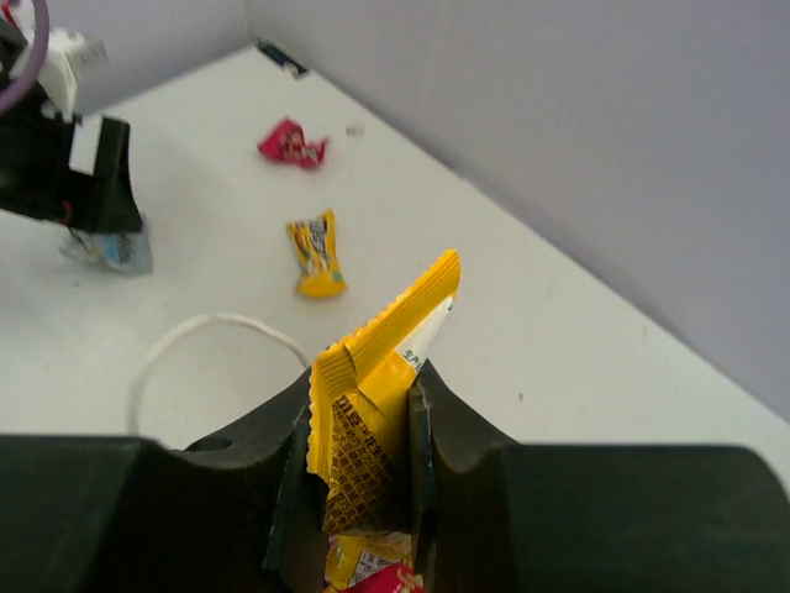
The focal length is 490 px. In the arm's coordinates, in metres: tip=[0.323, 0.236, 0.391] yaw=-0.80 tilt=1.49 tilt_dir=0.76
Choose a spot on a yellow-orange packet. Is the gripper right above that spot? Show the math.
Yellow-orange packet: pixel (372, 408)
Spot straight below the gripper: (374, 357)
Error right in the picture ≈ -0.002 m
Error up in the picture ≈ -0.028 m
Picture right, in the arm's axes = (cos(yaw), sin(yaw)) = (cos(-0.80), sin(-0.80)) = (0.697, -0.717)
Picture up, in the arm's axes = (-sin(yaw), cos(yaw)) = (0.717, 0.697)
Move = error right × picture right + error up × picture up = -0.002 × (0.697, -0.717) + (-0.028) × (0.717, 0.697) = (-0.021, -0.018) m
Goal = tip + move = (0.323, 0.236) + (-0.021, -0.018) = (0.302, 0.218) m
Distance to move = √((-0.021)² + (-0.018)²) = 0.028 m
Lined up (within 0.02 m)? 0.028 ≥ 0.02, so no
